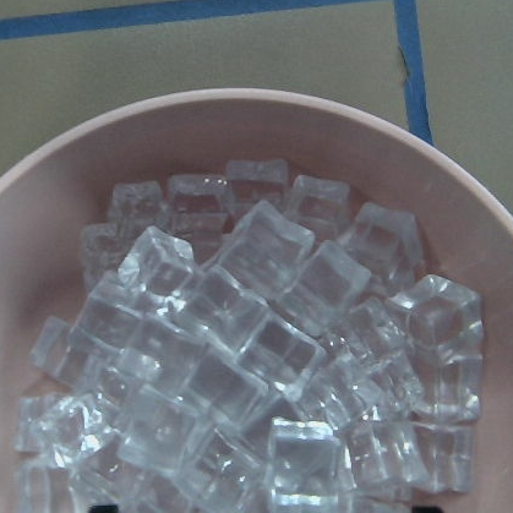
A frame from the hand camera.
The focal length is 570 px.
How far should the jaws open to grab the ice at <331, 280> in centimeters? 3.0 centimeters.
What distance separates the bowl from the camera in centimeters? 19.2 centimeters.
